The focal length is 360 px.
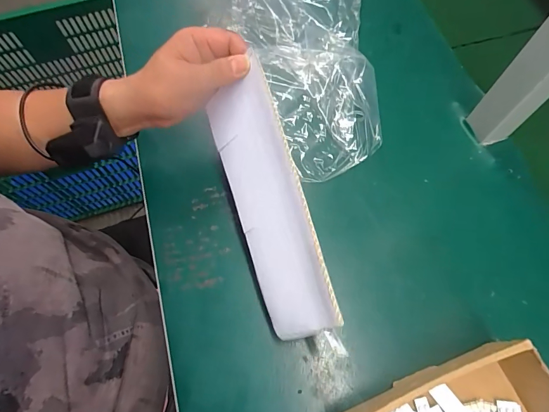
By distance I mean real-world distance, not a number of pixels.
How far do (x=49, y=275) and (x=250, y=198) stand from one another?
0.579ft

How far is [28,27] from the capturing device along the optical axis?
1010 millimetres

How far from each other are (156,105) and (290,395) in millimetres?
294

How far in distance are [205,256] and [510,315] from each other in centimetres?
31.9

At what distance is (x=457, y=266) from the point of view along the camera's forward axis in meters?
0.382

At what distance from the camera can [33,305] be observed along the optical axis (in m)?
0.262

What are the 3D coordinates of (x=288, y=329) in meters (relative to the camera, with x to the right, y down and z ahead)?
(0.012, 0.106, 0.307)

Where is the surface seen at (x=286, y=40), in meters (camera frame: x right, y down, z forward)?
(0.017, -0.232, 0.502)

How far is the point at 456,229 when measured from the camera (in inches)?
15.64

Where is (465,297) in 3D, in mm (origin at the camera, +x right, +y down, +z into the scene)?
(196, 94, 369)

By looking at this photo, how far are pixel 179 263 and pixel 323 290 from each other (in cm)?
18.9

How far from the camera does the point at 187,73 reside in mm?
308

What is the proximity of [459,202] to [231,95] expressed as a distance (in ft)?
0.917

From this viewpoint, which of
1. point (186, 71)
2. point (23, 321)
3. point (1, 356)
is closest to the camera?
point (1, 356)

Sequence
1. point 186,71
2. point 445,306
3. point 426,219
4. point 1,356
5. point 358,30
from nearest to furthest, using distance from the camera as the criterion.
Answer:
point 1,356
point 186,71
point 445,306
point 426,219
point 358,30

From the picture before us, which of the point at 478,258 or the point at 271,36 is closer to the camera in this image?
the point at 478,258

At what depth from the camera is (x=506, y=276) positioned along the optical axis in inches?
14.74

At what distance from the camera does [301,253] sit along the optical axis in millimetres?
286

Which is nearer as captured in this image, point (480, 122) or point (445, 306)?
point (445, 306)

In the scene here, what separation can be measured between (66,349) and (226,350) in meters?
0.141

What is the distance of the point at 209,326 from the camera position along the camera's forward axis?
1.199 ft

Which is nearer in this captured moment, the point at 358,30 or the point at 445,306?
the point at 445,306

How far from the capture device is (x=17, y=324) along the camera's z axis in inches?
9.64
